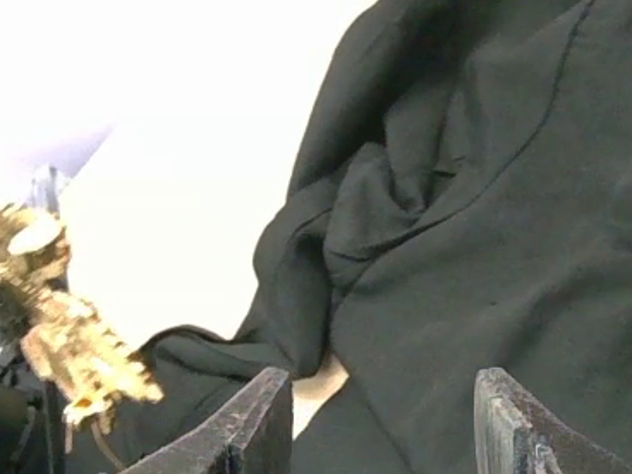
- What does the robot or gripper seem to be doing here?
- It seems to be getting ready to handle or fold a dark piece of clothing.
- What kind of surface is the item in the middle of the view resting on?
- A plain white surface
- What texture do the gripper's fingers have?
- The gripper's fingers look rough and speckled with a worn grey surface.
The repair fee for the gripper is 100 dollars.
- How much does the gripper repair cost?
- The gripper repair costs 100 dollars.
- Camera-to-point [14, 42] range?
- 639 mm.
